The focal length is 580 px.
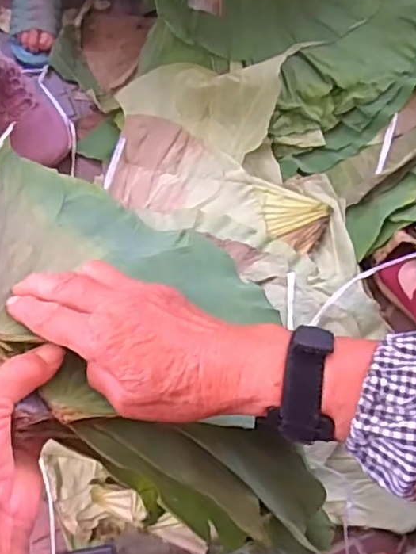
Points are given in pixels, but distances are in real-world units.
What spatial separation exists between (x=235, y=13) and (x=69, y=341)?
652 millimetres

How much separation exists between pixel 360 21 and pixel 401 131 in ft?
0.634

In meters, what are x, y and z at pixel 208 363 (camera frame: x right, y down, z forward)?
(0.000, 0.047, 0.319)

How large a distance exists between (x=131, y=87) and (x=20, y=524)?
2.303 ft

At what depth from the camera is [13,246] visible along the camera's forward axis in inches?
16.94

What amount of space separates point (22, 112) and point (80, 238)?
45.2cm

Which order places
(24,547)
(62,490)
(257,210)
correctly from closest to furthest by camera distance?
1. (24,547)
2. (62,490)
3. (257,210)

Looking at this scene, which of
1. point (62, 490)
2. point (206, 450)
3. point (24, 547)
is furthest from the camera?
point (62, 490)

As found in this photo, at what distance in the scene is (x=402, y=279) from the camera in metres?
0.732

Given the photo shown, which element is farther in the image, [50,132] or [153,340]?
[50,132]

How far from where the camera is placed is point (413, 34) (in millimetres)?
867

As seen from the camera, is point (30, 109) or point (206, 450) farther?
point (30, 109)

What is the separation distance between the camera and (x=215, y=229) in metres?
0.782

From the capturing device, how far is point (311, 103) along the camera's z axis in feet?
2.731

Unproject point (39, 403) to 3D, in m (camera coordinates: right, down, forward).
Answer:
(-0.098, 0.073, 0.345)

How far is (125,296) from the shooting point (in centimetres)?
34.7

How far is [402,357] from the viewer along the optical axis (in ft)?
0.992

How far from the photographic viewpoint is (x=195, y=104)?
839 millimetres

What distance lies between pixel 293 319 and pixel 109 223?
0.929 ft

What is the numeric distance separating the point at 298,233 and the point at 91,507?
16.56 inches

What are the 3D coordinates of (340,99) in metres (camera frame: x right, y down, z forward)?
(0.191, -0.257, 0.834)

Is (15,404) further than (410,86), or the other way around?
(410,86)

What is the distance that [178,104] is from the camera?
849 millimetres
